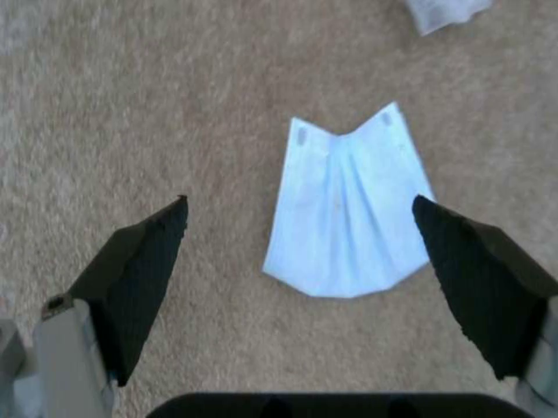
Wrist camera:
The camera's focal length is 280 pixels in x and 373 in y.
What's the camera's distance to the spot at pixel (199,74), in cm? No need to be exact. -> ~19 cm
Checking: how far is the pale-blue pleated mask near (349,215) from my camera right now, in cm? No need to be exact. -> ~17 cm
How far is the pale-blue pleated mask near (349,215) away from the spot at pixel (367,319), in cm? No need to be exact. -> ~5 cm
Could you tell me how far apart the spot at pixel (373,244) and the spot at pixel (161,40) really are, in cm? No need to be exact. -> ~17 cm
Determine whether the spot at pixel (38,69) is positioned at a distance of less than 40 cm from the camera. (yes/no) -> Yes
how far away is the spot at pixel (373,244) from the camera in this shot
Report lengths in cm. No need to be exact. -> ~17 cm
